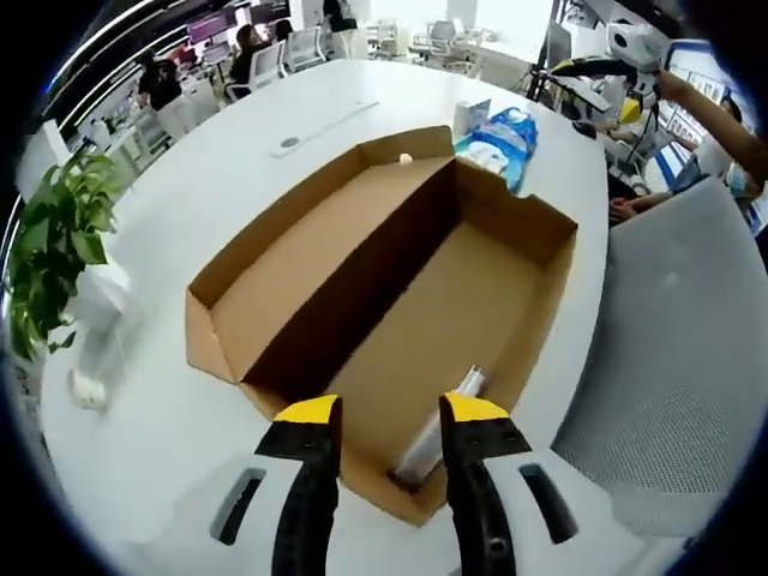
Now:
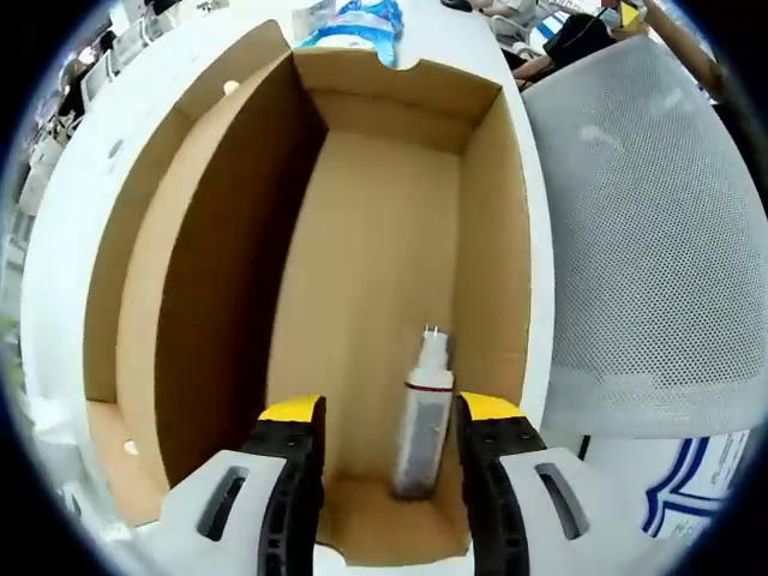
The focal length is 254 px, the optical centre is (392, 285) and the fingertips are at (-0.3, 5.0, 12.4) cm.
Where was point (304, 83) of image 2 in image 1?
[456, 180]
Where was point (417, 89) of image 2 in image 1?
[524, 213]
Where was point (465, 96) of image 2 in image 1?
[553, 227]
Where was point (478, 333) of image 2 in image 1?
[505, 377]
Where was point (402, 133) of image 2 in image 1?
[509, 240]
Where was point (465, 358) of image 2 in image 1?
[490, 394]
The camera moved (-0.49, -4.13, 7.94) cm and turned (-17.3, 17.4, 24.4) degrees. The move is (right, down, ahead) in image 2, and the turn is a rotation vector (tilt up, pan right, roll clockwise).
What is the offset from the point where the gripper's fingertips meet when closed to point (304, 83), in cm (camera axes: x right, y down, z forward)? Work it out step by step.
In image 1: (456, 180)
Lens distortion: too large to triangulate
Depth ≈ 13.5 cm
Right of the camera ≈ -6.6 cm
Down from the camera ≈ -14.9 cm
Offset = (right, down, depth) − fingertips = (-6.6, -14.9, 13.5) − (-0.3, 5.0, 12.4) = (-6.3, -19.9, 1.1) cm
Is that point where the fingertips would close? no
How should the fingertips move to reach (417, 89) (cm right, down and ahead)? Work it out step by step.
In image 1: (524, 213)
Lens distortion: too large to triangulate
Depth ≈ 14.2 cm
Right of the camera ≈ 1.7 cm
Down from the camera ≈ -14.1 cm
Offset = (right, down, depth) − fingertips = (1.7, -14.1, 14.2) − (-0.3, 5.0, 12.4) = (2.0, -19.1, 1.8) cm
Is that point where the fingertips would close? no
